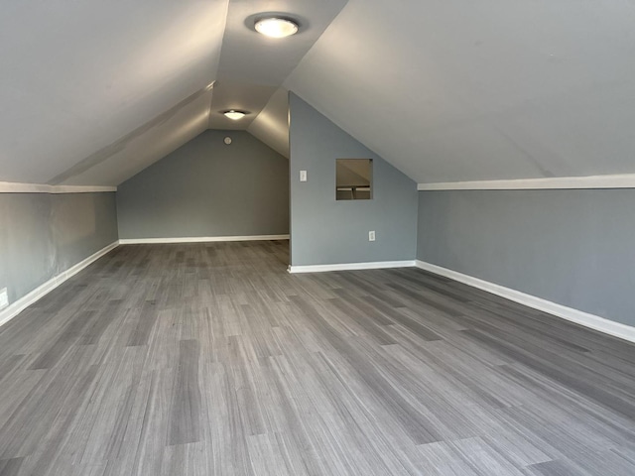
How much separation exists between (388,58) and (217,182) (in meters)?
5.07

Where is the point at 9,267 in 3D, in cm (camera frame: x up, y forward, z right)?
(-21, 296, -224)

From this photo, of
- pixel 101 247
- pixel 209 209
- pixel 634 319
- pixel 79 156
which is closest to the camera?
pixel 634 319

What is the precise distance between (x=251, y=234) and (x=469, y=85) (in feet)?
17.9

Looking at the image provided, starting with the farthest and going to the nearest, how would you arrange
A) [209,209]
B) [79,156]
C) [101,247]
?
[209,209] > [101,247] > [79,156]

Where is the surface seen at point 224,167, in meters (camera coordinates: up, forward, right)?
(1.27, 7.29, -1.66)

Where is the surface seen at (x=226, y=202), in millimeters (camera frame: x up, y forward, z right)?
(635, 7348, -1638)

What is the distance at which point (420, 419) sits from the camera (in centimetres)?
168

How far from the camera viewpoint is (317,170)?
457 cm

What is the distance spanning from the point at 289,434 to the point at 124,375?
100cm

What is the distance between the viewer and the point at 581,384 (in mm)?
1969

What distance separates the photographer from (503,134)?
2828 mm

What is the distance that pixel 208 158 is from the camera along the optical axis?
23.7 ft

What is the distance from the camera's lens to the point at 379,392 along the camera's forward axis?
1.91 meters

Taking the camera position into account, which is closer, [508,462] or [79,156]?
[508,462]

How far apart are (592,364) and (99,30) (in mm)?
2928

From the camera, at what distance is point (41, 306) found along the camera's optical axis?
321 cm

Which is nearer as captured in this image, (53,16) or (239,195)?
(53,16)

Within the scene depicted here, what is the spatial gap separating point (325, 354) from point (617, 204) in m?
2.07

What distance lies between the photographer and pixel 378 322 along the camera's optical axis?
9.45ft

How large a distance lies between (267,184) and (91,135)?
4.43 meters

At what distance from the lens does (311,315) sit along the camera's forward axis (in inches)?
120

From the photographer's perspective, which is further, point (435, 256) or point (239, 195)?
point (239, 195)
